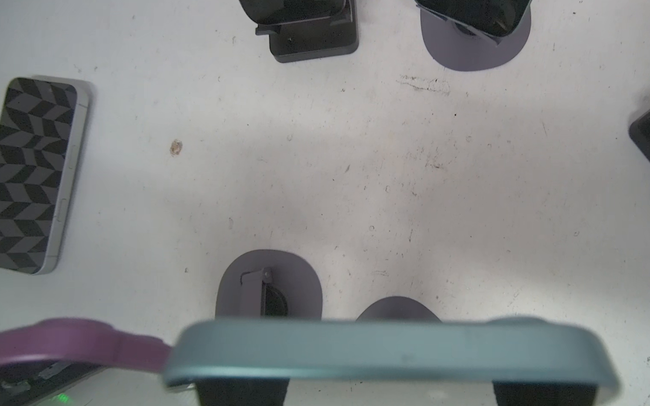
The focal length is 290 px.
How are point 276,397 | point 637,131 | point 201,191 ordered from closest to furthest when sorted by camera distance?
point 276,397
point 637,131
point 201,191

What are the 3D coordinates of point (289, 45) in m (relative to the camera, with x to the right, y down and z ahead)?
(-0.024, -0.113, 0.232)

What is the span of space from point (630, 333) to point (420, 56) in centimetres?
23.6

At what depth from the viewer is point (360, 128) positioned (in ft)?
0.726

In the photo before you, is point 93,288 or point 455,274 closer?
point 455,274

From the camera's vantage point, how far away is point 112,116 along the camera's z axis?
28.7 centimetres

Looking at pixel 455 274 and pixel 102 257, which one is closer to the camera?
pixel 455 274

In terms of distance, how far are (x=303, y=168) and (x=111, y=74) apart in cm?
19.3

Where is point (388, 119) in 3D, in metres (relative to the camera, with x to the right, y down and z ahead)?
(0.051, -0.060, 0.216)

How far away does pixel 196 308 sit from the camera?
24.1 centimetres

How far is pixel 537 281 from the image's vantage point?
0.560 feet

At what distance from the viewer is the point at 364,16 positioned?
23.2cm

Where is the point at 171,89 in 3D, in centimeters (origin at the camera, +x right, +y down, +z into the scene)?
(-12.4, -8.9, 27.4)

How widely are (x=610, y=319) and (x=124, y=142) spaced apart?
39.4cm

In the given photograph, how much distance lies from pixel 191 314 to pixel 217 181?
0.099 metres

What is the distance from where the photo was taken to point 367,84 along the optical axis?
0.224 meters

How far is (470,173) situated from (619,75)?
126mm

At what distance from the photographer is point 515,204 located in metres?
0.181

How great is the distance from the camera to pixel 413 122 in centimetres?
21.0

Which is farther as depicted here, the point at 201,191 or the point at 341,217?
the point at 201,191

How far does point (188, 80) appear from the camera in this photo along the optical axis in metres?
0.270

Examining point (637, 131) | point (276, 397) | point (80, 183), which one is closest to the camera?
point (276, 397)

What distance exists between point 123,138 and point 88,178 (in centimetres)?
4.3
